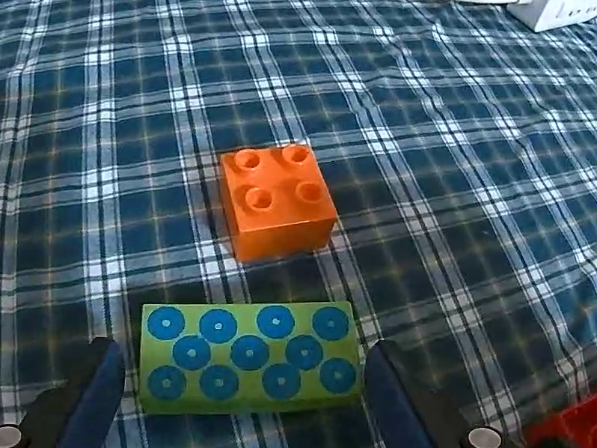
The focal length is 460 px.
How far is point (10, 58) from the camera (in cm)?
20.7
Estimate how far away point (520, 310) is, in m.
0.144
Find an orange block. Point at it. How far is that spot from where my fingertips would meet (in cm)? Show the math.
Where the fingertips would meet: at (240, 343), depth ≈ 13.1 cm
Orange block: at (279, 205), depth ≈ 14.2 cm
Ahead = object depth - fingertip depth = 14.2 - 13.1 = 1.1 cm
Right of the fingertips ≈ 1.2 cm
Down from the fingertips ≈ -4.0 cm
Straight-line distance = √(ahead² + right² + down²) = √(1.1² + 1.2² + (-4.0)²) = 4.3 cm
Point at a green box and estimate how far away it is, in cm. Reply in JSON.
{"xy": [204, 357], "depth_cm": 11.8}
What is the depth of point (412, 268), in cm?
15.3
